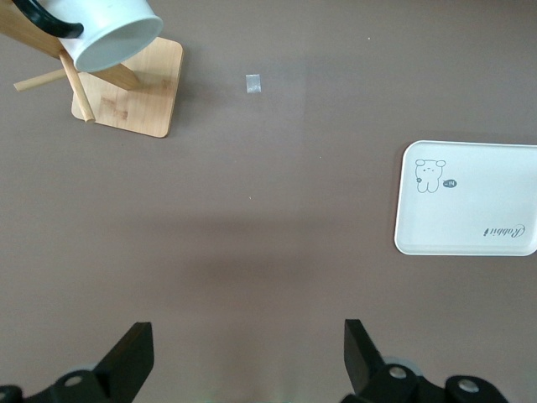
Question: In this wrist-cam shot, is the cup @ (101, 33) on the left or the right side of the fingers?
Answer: Left, no doubt.

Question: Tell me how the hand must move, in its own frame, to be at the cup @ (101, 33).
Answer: It's 5.3 in left, 7.8 in up and 5.0 in forward in the gripper's frame.

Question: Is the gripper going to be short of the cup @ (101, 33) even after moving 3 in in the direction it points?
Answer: yep

